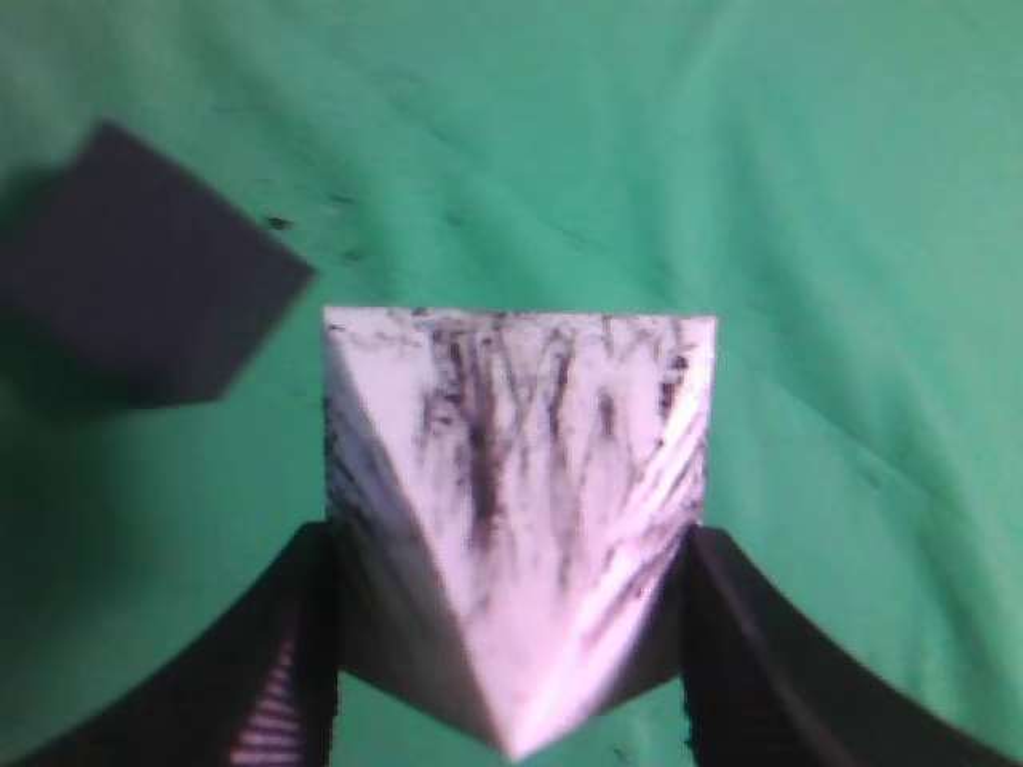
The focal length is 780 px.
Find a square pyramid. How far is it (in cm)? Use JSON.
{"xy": [517, 454], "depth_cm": 9.0}
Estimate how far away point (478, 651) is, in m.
0.08
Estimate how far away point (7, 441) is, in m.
0.26
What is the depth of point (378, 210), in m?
0.27
